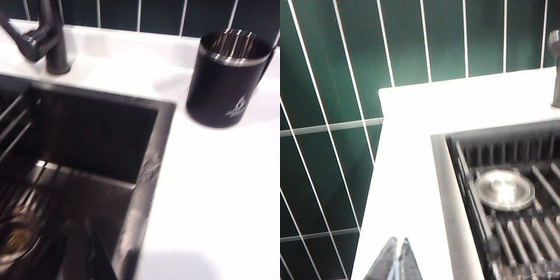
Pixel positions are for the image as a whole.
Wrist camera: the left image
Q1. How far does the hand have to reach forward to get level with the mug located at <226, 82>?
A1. 25.6 centimetres from the fingertips.

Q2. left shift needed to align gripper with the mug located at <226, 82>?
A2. no

